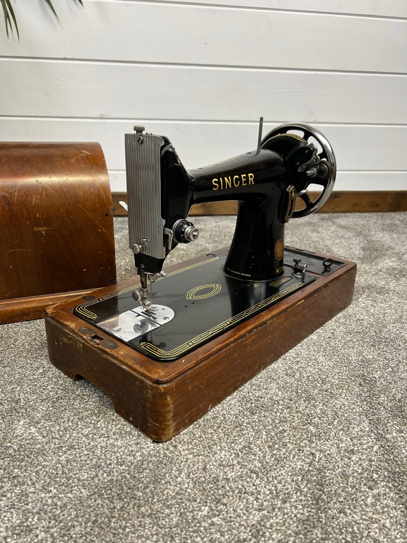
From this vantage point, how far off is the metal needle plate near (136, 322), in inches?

24.9 inches

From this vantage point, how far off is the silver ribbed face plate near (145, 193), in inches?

23.4 inches

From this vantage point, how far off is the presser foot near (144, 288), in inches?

24.7 inches

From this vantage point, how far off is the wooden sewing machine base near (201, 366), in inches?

23.1 inches

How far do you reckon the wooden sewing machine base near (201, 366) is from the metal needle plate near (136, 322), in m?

0.088 metres

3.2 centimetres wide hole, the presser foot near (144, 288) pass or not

yep

